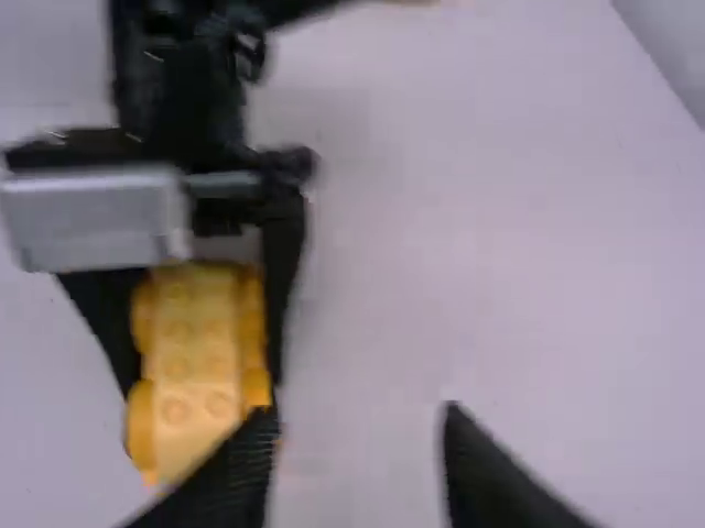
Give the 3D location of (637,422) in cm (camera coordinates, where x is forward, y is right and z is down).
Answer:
(23.0, 15.2, 8.3)

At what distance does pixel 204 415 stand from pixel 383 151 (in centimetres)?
20.9

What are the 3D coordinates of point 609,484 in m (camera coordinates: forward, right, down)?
(0.212, 0.127, 0.107)

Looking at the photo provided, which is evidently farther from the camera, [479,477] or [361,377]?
[361,377]

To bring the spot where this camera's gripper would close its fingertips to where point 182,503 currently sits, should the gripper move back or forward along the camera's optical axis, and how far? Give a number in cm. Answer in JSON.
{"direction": "back", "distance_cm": 3.8}

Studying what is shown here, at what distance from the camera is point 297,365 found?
0.719 ft

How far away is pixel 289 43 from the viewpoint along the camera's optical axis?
1.124ft

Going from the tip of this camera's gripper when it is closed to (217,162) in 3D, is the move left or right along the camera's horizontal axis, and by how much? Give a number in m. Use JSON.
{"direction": "left", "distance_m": 0.039}

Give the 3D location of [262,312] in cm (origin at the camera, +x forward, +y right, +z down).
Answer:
(18.7, -3.9, 1.9)

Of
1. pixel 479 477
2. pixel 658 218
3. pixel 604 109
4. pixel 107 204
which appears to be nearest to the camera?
pixel 479 477

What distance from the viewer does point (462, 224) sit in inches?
10.95

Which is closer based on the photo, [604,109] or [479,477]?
[479,477]

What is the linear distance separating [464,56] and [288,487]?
354 mm

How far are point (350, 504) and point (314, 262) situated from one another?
4.93 inches

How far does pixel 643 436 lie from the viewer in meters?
0.23

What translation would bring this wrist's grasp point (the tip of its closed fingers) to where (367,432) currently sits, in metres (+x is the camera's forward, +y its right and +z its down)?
(0.113, 0.006, 0.044)

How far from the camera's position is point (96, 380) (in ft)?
0.66

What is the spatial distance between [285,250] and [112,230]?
74 millimetres

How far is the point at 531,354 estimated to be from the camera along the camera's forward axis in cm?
24.0

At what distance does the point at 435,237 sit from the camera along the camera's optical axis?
0.27 metres

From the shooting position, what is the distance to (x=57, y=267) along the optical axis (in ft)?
0.36

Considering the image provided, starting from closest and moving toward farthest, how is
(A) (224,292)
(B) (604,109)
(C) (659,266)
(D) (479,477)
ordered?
(D) (479,477), (A) (224,292), (C) (659,266), (B) (604,109)

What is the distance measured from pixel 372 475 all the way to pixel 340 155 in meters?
0.20

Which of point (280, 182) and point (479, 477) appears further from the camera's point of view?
point (280, 182)

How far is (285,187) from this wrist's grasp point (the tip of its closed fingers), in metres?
0.07

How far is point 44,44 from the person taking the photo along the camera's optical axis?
0.30m

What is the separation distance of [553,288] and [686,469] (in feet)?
0.37
